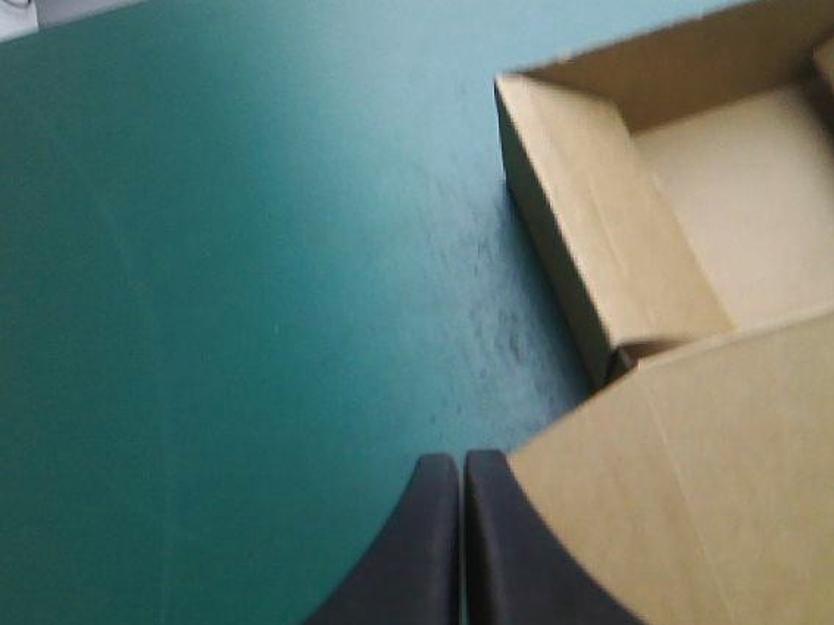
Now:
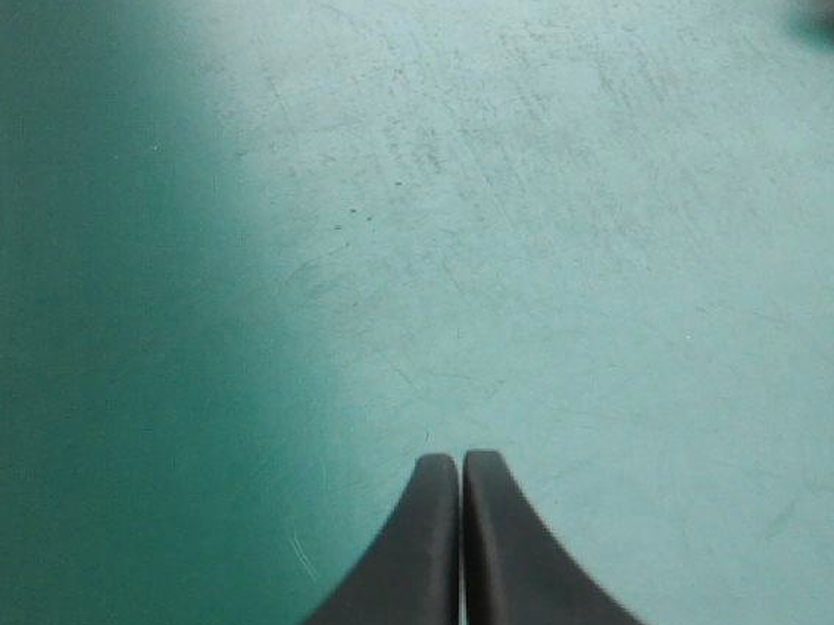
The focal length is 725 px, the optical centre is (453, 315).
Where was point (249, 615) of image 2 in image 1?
out of view
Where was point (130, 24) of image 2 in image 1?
[238, 205]
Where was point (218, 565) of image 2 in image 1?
out of view
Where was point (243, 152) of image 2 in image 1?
[344, 354]
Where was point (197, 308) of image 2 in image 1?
[317, 519]
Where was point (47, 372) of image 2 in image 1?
[208, 578]
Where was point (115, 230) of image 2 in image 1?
[246, 437]
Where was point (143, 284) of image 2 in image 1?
[273, 494]
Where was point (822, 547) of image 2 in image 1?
out of view
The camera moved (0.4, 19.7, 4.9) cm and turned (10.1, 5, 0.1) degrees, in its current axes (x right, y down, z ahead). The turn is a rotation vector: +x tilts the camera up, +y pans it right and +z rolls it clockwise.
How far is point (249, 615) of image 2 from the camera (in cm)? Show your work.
Same point in image 1: out of view, so can't triangulate
Depth by eye ≈ 26.8 cm
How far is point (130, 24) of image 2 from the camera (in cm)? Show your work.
Same point in image 1: (238, 205)
Lens distortion: small
Without the rotation = (238, 205) rotated by (-10.1, -5, -0.1) degrees = (170, 333)
Shift in y = 333 - 24 = 309 px
Pixels from centre = 333 - 315 = 18 px
Depth = (focal length * move down - pixels from centre * move ahead) / shift = (725 * 19.7 - 18 * 4.9) / 309 = (14282.5 - 88.2) / 309 = 14194.3 / 309 = 45.9 cm
